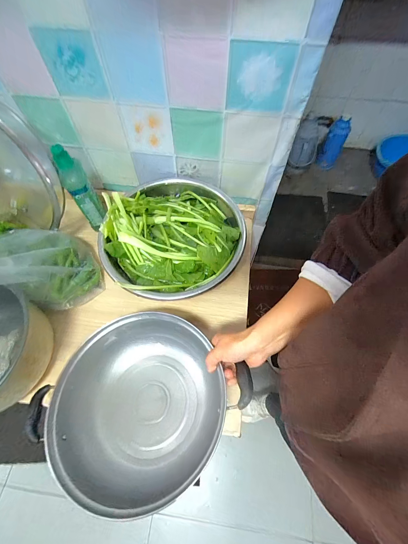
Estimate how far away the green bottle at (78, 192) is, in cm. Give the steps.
Edges: (54, 144), (100, 226)
Physical span ~ 20.0 cm
Span in the image = sqrt((100 - 54)**2 + (226 - 144)**2) = 94 px
Focal length ~ 250 px
Distance from the camera = focal length * physical span / span in the image = 250 * 20.0 / 94 = 53.2 cm
